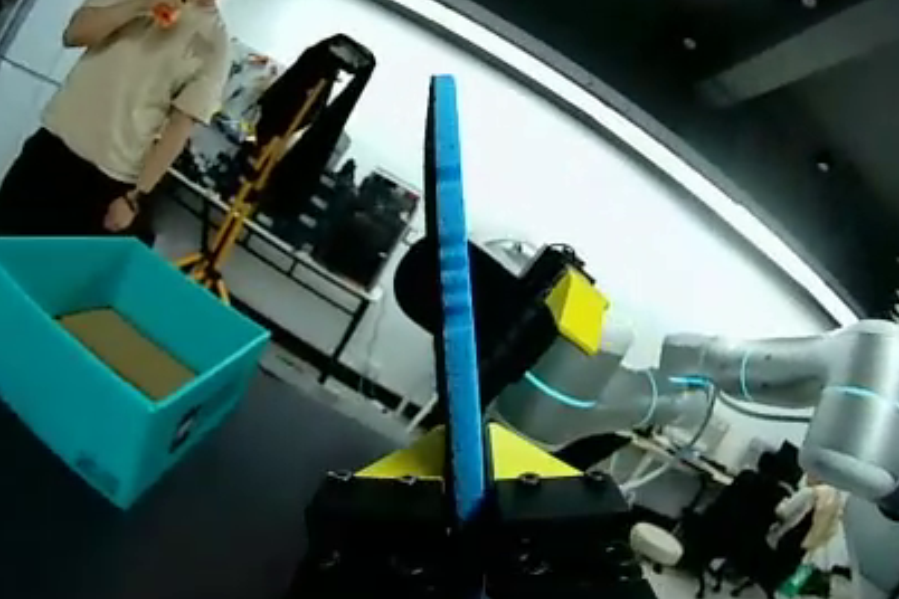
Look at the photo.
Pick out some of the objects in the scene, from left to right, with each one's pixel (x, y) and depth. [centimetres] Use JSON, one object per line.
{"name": "brown cardboard piece", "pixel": [110, 336], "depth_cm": 56.1}
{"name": "yellow tripod", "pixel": [202, 267], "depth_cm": 236.6}
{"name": "black office chair", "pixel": [727, 539], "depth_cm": 249.3}

